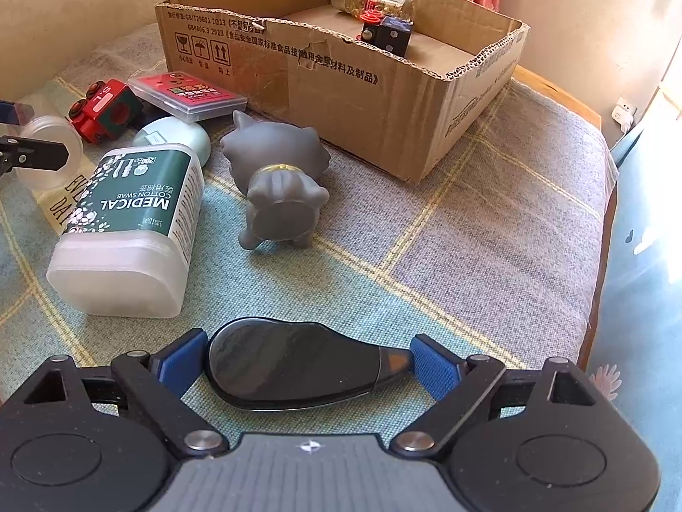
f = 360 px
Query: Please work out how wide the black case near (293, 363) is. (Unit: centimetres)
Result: 3.2 centimetres
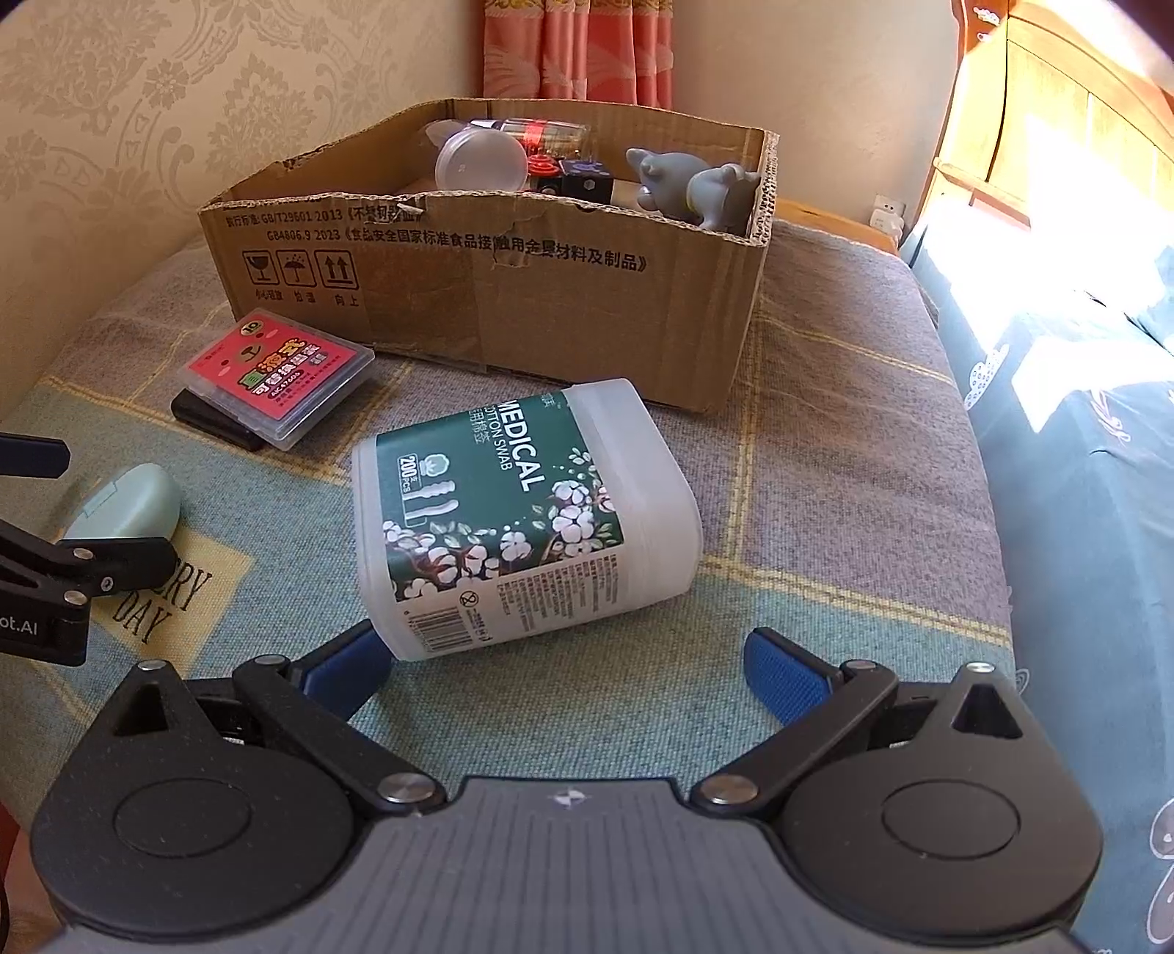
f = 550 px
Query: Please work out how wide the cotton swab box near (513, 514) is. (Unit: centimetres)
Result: 8.2 centimetres
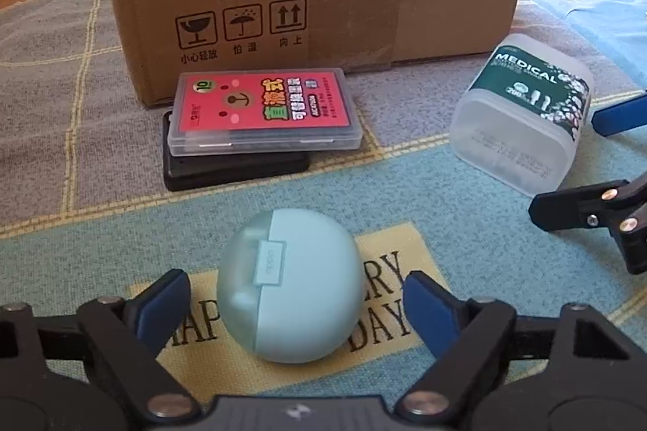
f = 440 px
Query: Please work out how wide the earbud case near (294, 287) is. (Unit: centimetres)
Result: 5.0 centimetres
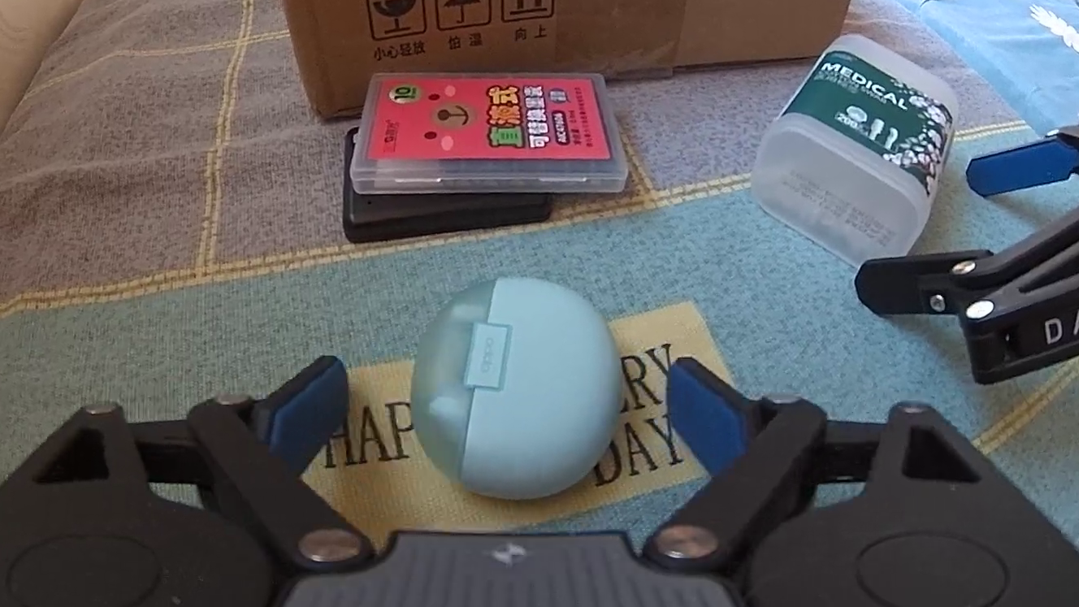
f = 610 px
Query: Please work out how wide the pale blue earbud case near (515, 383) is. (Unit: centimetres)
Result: 5.0 centimetres
